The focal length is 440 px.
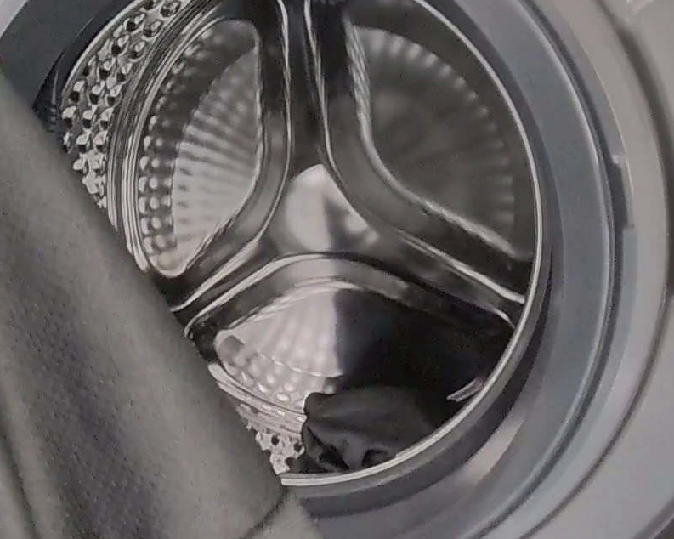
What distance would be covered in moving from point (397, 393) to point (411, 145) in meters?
0.225

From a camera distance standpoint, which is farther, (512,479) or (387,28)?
(387,28)

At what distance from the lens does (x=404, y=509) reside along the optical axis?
0.194 metres

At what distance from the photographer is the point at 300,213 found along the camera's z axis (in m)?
0.438

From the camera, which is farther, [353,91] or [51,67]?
[353,91]

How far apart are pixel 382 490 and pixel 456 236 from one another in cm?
26.6

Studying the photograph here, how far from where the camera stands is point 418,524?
16.7 centimetres

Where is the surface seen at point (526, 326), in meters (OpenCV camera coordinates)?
(0.090, 0.025, 0.207)

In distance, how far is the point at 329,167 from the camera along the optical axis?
421mm

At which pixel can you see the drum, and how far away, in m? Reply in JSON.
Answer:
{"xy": [314, 193], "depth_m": 0.430}

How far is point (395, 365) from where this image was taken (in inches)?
18.59

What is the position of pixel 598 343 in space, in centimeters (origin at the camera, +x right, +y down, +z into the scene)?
(8.4, 2.1, 13.5)

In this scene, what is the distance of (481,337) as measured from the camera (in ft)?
1.469

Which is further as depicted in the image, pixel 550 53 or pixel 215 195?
pixel 215 195

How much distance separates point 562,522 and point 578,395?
0.179ft

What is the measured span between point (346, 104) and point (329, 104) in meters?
0.016

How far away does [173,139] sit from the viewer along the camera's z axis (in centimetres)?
48.6

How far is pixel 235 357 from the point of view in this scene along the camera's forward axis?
503mm
